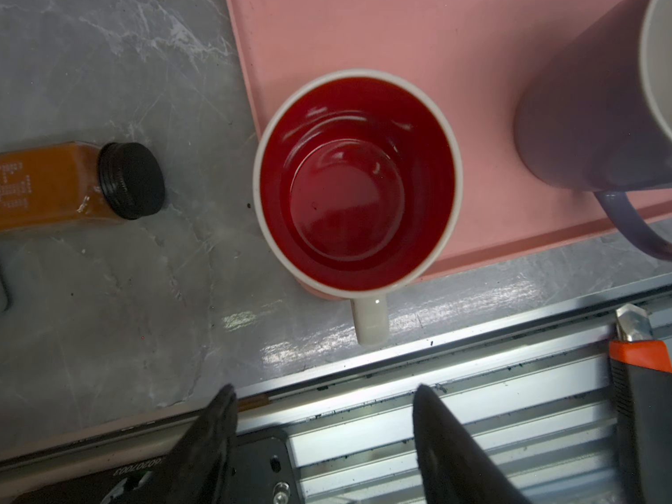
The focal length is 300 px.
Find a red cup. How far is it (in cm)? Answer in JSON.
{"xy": [358, 173], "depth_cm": 19.0}
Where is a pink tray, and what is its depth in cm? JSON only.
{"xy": [467, 33], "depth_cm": 19.7}
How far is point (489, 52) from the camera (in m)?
0.20
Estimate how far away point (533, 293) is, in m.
0.20
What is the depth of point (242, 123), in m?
0.20
